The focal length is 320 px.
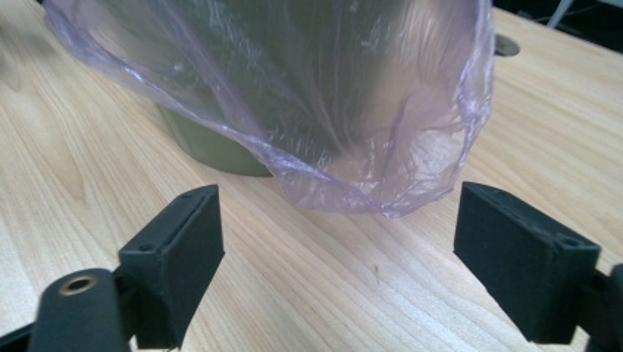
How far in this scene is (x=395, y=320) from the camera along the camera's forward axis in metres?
0.163

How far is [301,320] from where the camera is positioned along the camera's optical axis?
16.1 cm

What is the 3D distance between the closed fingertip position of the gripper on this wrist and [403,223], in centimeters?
10.2

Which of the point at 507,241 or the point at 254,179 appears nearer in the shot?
the point at 507,241

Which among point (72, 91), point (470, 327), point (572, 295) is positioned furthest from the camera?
point (72, 91)

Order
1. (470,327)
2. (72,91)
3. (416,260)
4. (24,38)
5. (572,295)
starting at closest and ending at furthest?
1. (572,295)
2. (470,327)
3. (416,260)
4. (72,91)
5. (24,38)

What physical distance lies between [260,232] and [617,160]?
0.270 meters

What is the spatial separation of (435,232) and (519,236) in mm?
130

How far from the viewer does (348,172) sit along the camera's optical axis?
0.210 meters

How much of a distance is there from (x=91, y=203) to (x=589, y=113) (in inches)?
15.44

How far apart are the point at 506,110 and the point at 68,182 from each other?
1.104 ft

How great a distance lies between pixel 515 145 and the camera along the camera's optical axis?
246 mm

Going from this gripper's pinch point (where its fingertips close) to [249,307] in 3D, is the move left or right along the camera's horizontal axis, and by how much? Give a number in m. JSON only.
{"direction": "left", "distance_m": 0.041}

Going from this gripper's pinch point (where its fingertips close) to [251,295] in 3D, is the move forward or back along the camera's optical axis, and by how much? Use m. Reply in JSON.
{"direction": "forward", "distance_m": 0.055}

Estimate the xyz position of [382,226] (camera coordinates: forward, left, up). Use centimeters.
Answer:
(19.7, -4.4, -3.1)

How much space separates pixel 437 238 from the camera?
19.3 cm

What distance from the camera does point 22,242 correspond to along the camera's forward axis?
17.9cm

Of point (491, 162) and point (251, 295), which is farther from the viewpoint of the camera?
point (491, 162)

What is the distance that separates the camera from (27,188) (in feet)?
0.661

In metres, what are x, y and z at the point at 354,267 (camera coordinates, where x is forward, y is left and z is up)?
(0.180, -0.025, -0.052)

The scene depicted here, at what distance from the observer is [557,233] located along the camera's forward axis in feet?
0.217

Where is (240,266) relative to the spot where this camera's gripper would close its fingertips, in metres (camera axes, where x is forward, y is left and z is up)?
(0.065, 0.048, -0.044)

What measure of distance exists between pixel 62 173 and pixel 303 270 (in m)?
0.172

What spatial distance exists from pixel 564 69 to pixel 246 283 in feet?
1.191

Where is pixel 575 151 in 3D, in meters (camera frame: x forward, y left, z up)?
(0.244, -0.204, 0.019)

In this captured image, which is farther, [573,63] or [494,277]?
[573,63]

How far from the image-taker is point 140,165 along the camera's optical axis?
218 millimetres
